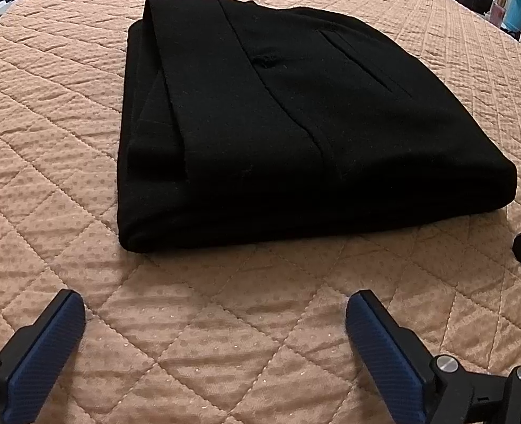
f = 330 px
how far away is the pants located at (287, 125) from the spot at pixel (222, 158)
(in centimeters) It's about 3.3 centimetres.
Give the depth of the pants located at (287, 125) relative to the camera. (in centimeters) Its depth is about 12.9 centimetres.
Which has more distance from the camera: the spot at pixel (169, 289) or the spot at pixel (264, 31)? The spot at pixel (264, 31) is more distant.
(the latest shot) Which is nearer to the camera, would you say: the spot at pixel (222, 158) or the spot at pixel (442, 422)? The spot at pixel (442, 422) is closest.
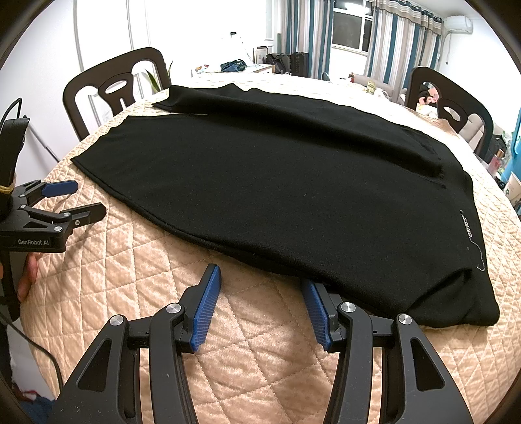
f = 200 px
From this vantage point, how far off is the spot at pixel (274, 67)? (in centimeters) Close to 256.0 centimetres.
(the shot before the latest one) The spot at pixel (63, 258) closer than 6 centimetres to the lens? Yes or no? No
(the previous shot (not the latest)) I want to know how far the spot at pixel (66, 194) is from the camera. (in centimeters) About 13.4 centimetres.
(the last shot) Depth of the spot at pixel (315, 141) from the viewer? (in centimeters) About 22.0 centimetres from the camera.
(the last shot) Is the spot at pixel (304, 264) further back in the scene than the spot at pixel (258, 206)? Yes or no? No
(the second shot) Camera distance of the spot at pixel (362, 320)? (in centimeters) I'd say 6.8 centimetres.
